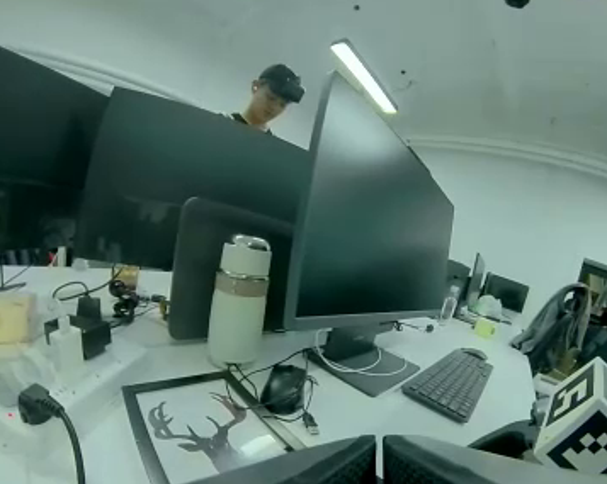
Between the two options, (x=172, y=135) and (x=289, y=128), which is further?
(x=289, y=128)

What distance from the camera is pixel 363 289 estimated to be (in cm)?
36.3

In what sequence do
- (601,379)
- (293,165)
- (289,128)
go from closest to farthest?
(601,379)
(293,165)
(289,128)

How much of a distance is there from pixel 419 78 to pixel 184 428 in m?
3.986

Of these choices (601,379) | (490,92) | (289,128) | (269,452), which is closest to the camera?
(601,379)

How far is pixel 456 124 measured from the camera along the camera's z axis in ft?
11.254

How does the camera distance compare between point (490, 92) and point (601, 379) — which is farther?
point (490, 92)

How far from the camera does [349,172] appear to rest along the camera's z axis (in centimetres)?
33.7

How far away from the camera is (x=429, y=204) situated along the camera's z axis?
534 millimetres

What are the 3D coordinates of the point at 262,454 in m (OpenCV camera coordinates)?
(-0.055, 0.208, 0.208)

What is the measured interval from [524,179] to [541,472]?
12.803 feet

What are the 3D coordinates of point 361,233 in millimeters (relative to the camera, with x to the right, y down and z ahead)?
(79, -14, 358)

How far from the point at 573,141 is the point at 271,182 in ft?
12.756

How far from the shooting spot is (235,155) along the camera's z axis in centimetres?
64.2

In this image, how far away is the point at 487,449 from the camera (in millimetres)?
168

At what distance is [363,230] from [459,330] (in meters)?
1.057

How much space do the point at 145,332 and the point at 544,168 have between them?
4076mm

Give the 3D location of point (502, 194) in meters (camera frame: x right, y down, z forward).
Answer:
(2.534, -0.785, 2.806)

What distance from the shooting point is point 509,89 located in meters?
2.379

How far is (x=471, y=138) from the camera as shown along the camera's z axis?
10.018 ft

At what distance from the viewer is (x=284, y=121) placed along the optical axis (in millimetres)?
3609

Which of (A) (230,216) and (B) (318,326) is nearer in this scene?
(B) (318,326)

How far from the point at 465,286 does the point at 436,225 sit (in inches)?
40.52
